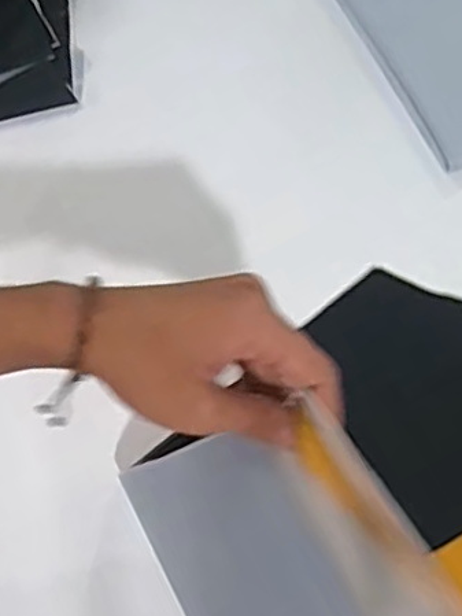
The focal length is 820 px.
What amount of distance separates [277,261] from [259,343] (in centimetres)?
27.6

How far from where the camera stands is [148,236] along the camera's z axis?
2.146 ft

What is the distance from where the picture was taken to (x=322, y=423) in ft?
1.259

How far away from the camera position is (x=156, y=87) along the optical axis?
2.219 ft

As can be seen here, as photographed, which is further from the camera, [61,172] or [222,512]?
[61,172]

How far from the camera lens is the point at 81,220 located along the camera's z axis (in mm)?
654

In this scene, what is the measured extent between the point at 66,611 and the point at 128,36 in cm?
45.4

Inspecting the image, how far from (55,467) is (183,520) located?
0.376 feet

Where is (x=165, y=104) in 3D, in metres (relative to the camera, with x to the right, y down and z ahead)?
(-0.055, -0.168, 0.672)

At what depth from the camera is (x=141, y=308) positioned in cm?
37.4

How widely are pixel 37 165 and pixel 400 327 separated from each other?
1.035 ft

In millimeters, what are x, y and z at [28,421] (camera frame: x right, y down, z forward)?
(-140, 78, 567)

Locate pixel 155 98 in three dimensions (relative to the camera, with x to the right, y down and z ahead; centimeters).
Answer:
(-6.3, -17.5, 67.4)

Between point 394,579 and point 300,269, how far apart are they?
30.8 cm

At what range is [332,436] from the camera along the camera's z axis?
0.383 meters

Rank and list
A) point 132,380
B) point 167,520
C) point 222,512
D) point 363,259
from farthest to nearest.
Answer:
point 363,259 > point 167,520 > point 222,512 > point 132,380

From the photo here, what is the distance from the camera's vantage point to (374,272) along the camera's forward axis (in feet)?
2.101

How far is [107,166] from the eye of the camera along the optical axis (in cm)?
66.4

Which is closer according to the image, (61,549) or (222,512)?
(222,512)

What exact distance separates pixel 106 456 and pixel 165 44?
0.349 meters

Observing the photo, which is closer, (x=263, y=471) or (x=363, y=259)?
(x=263, y=471)

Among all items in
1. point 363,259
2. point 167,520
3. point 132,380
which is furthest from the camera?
point 363,259

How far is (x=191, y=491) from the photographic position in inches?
18.83
